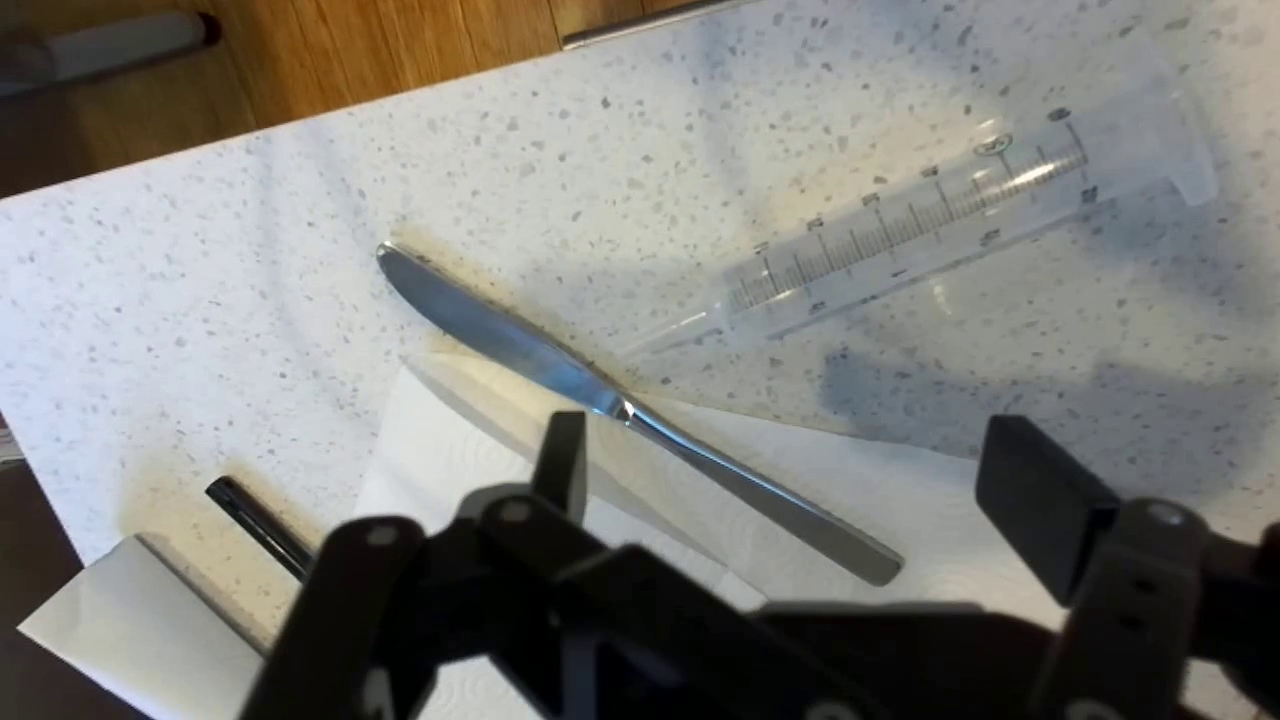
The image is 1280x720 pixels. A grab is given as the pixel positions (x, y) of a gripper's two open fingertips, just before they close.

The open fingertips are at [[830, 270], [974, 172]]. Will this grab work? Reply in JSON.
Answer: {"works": false, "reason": "too_narrow"}

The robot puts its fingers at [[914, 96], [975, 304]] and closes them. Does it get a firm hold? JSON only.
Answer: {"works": true}

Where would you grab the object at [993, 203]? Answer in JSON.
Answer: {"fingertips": [[869, 148], [928, 295]]}

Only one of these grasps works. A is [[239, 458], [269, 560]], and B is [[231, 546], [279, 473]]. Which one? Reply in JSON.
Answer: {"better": "B", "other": "slips"}

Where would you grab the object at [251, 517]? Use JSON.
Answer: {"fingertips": [[234, 549], [293, 487]]}

